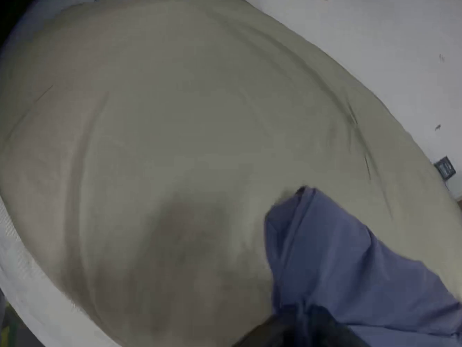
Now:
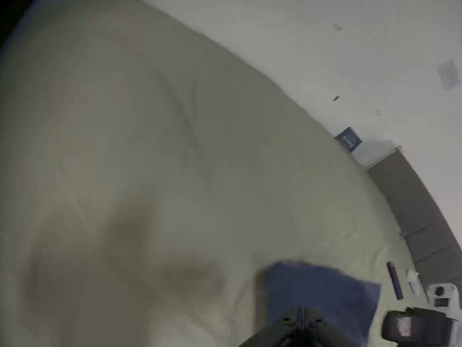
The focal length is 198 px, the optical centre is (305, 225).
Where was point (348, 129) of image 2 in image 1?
[445, 158]
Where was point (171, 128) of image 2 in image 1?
[345, 135]
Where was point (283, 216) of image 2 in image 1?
[419, 231]
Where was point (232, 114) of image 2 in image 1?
[374, 133]
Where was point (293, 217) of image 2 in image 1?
[424, 234]
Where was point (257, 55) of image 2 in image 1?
[367, 76]
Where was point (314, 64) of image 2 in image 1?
[418, 91]
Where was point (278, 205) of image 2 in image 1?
[416, 221]
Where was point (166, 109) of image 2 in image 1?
[336, 117]
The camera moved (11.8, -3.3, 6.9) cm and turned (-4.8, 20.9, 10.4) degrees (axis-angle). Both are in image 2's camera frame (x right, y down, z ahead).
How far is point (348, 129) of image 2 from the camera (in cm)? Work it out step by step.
In image 1: (445, 158)
Lens distortion: too large to triangulate
Estimated depth ≈ 122.7 cm
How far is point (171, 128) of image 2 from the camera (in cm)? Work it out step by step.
In image 1: (345, 135)
Lens distortion: too large to triangulate
Estimated depth ≈ 21.7 cm
